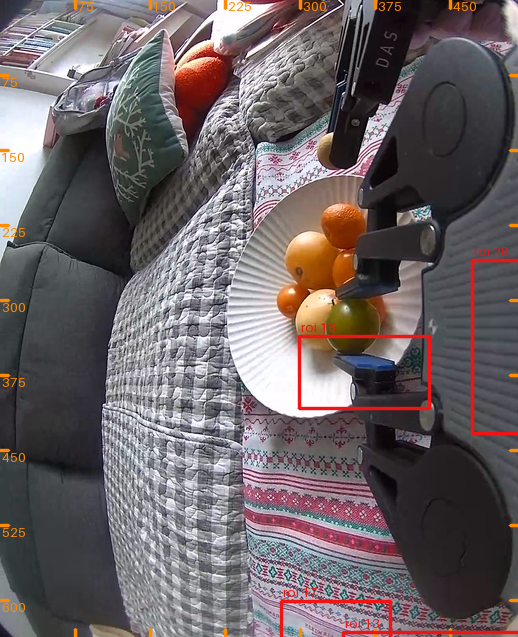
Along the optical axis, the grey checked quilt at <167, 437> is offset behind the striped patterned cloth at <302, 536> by 9.1 cm.
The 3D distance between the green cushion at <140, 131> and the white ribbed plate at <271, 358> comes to 48.1 cm.
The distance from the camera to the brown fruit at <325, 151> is 17.1 cm.
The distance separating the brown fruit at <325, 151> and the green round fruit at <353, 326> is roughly 12.1 cm.
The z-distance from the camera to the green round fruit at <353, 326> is 13.9 cm.
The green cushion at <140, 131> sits 41.9 cm from the camera.
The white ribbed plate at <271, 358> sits 27.6 cm from the camera.
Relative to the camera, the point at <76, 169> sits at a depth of 69.2 cm.
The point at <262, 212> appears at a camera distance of 33.7 cm.
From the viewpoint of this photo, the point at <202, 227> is 39.1 cm away.
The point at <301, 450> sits 24.8 cm from the camera.
